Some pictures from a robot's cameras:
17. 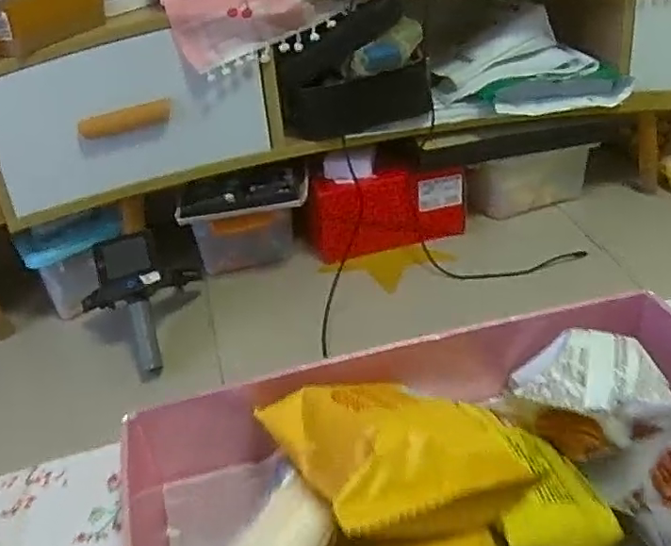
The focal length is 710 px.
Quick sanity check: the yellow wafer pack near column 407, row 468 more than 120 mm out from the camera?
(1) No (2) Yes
(2) Yes
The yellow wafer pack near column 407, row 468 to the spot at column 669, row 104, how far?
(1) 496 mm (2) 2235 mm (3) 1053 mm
(3) 1053 mm
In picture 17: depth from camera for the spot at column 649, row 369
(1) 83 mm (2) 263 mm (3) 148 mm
(2) 263 mm
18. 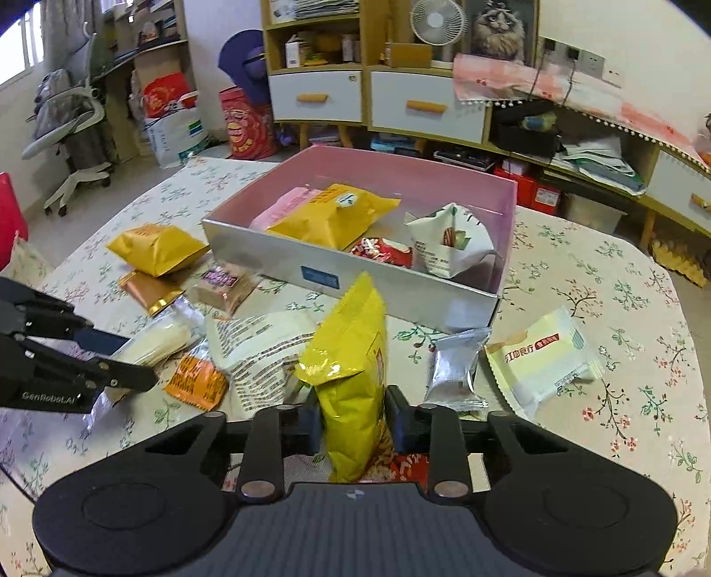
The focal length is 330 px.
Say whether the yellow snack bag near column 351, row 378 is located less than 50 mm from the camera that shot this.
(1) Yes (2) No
(2) No
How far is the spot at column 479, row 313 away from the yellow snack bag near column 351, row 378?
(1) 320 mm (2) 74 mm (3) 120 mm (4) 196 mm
(3) 120 mm
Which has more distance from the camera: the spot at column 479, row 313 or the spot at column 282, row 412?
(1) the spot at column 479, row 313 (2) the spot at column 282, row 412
(1) the spot at column 479, row 313
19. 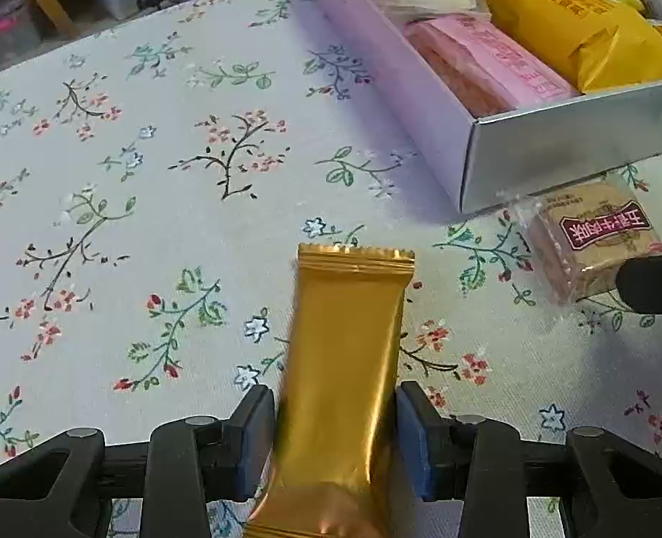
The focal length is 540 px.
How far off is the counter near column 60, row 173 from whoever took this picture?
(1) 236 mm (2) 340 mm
(1) 236 mm
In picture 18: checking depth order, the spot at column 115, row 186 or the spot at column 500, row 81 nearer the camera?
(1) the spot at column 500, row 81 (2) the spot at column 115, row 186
(1) the spot at column 500, row 81
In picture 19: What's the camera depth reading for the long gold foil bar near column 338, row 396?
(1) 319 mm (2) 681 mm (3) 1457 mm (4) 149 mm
(4) 149 mm
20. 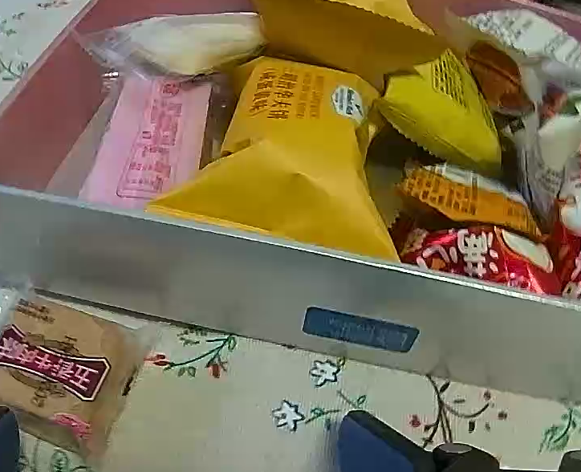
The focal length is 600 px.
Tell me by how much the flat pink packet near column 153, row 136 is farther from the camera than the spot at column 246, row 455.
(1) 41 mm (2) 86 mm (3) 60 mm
(1) 41 mm
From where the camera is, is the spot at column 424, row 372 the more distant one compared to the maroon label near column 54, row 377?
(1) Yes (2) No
(1) Yes
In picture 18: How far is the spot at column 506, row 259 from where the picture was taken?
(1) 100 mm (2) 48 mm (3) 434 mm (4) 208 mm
(4) 208 mm
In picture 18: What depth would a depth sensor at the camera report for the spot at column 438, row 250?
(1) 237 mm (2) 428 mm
(1) 237 mm
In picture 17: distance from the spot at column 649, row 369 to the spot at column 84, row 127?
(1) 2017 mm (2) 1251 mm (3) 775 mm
(3) 775 mm
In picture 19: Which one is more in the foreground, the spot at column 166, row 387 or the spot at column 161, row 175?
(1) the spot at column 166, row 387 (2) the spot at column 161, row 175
(1) the spot at column 166, row 387
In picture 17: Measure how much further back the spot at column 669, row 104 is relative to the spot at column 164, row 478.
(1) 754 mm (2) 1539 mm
(1) 754 mm
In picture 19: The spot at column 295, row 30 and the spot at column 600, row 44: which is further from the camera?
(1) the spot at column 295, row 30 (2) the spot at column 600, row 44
(1) the spot at column 295, row 30
